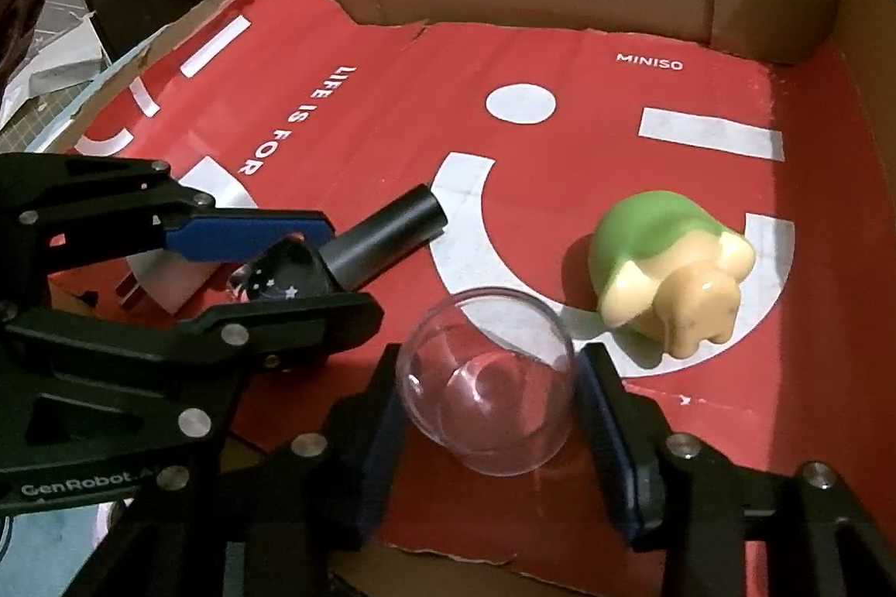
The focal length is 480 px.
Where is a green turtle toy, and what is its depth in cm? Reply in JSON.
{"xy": [670, 270], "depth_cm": 10.9}
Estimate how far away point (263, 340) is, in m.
0.107
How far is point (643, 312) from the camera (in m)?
0.114
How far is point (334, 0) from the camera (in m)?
0.293
